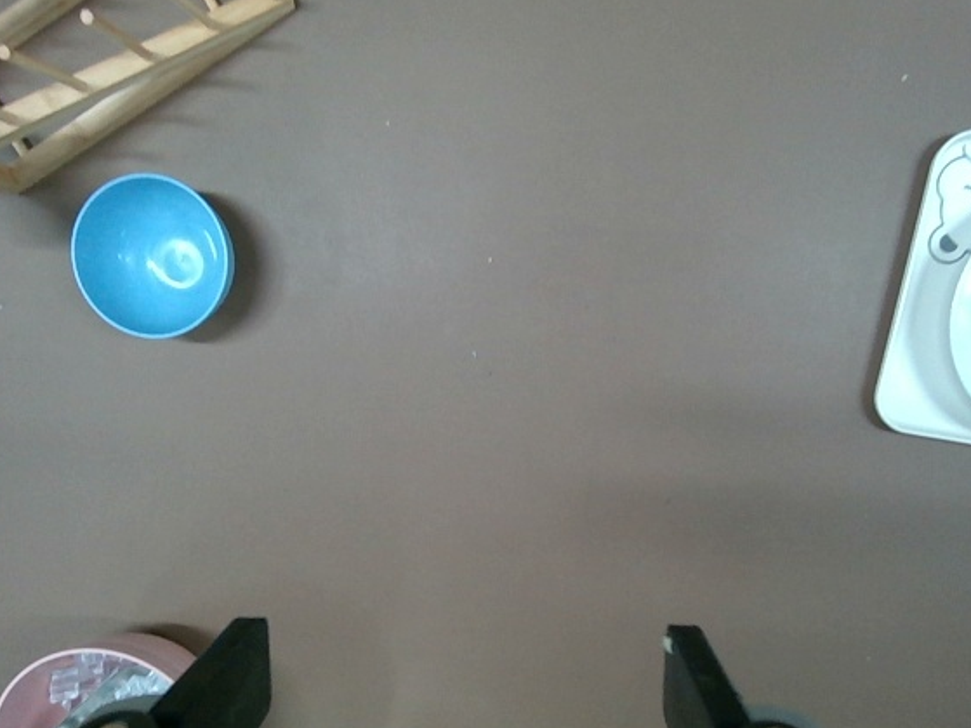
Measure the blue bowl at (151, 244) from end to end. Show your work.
Actual size ≈ 13.2 cm
Opposite edges: (95, 311), (205, 202)
Size in the image = √((205 − 95)² + (311 − 202)²) = 155 px
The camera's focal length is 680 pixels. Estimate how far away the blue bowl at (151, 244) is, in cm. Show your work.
Distance = focal length × actual size ÷ size in the image = 680 × 13.2 ÷ 155 = 57.9 cm
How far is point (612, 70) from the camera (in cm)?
58.1
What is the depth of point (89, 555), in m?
0.649
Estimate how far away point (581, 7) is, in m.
0.575
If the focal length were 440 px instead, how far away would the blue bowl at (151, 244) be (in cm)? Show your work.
Distance = focal length × actual size ÷ size in the image = 440 × 13.2 ÷ 155 = 37.5 cm
